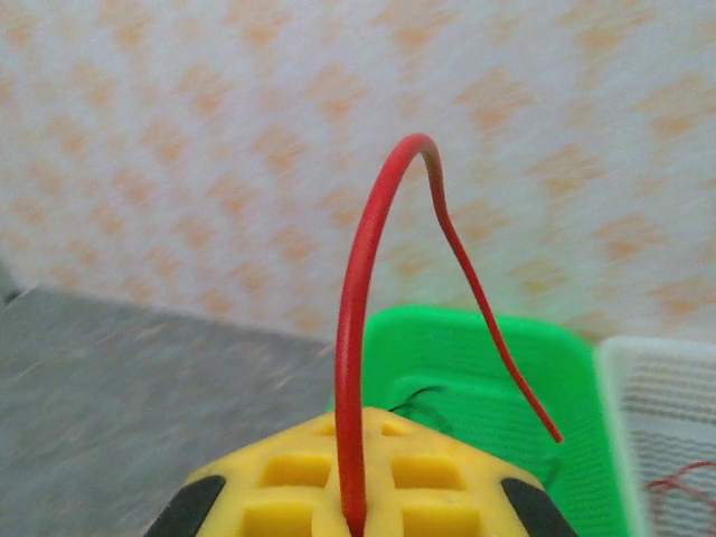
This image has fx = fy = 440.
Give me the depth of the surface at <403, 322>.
526mm
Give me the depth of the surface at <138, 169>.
535mm
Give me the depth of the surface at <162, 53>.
433mm
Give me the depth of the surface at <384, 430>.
81mm
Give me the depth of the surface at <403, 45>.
367mm
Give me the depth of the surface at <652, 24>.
312mm
